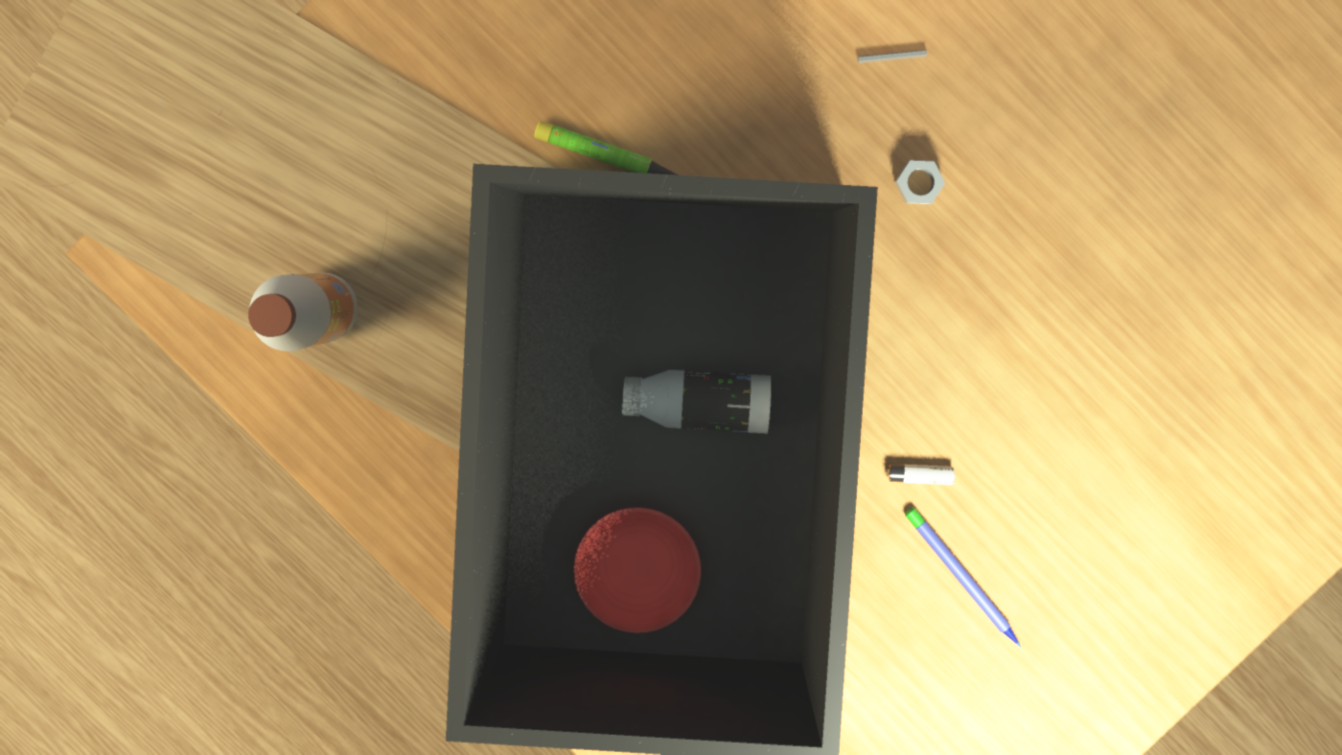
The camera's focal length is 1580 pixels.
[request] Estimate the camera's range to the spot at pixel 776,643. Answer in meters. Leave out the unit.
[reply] 1.26
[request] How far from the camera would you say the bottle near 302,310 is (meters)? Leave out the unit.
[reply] 1.12
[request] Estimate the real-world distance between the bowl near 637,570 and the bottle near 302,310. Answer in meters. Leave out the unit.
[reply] 0.34
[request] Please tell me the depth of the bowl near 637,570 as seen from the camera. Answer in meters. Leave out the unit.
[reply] 1.25
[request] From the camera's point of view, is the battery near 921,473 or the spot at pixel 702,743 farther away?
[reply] battery near 921,473
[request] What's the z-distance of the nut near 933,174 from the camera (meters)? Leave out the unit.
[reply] 1.22
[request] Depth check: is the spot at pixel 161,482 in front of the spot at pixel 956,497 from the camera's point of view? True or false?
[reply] false
